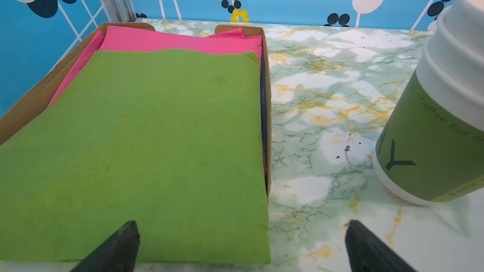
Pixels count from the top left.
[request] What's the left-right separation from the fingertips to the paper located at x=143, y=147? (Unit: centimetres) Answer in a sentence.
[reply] Measured sideways from the fingers, the position of the paper located at x=143, y=147 is 6.9 cm left.
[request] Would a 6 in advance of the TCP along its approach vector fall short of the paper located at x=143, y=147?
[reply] No
